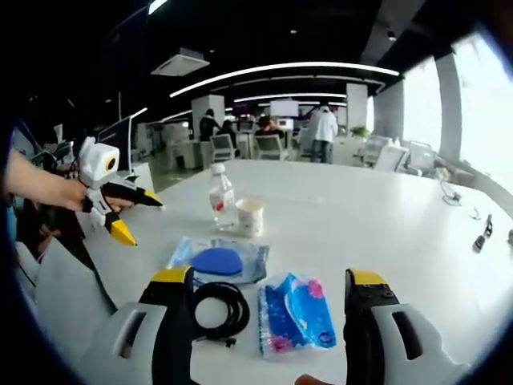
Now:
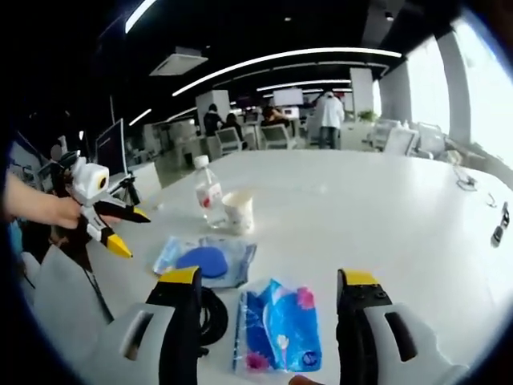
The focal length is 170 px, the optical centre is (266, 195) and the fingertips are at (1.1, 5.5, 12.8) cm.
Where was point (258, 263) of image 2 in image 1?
[272, 262]
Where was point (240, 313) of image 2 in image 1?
[260, 304]
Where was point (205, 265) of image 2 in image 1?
[219, 264]
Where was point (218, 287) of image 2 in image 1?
[237, 283]
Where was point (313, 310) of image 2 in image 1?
[322, 299]
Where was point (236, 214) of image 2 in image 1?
[249, 218]
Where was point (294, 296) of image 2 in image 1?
[306, 287]
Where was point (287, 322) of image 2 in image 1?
[303, 309]
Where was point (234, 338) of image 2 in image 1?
[258, 326]
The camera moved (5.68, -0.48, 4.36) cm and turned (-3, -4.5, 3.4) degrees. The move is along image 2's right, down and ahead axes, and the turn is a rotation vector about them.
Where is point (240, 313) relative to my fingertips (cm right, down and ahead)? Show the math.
Same point in image 1: (260, 304)
Lens distortion: too large to triangulate
Depth ~ 19.9 cm
Right of the camera ~ -3.8 cm
Down from the camera ~ 16.8 cm
Offset = (right, down, depth) - fingertips = (-3.8, 16.8, 19.9) - (1.1, 5.5, 12.8) = (-4.9, 11.3, 7.1) cm
If I closed now, would that point be between the fingertips? no
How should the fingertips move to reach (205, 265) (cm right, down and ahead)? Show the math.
Same point in image 1: (219, 264)
Lens distortion: too large to triangulate
Depth ~ 28.3 cm
Right of the camera ~ -11.3 cm
Down from the camera ~ 13.0 cm
Offset = (right, down, depth) - fingertips = (-11.3, 13.0, 28.3) - (1.1, 5.5, 12.8) = (-12.4, 7.5, 15.5) cm
If I closed now, would that point be between the fingertips? no
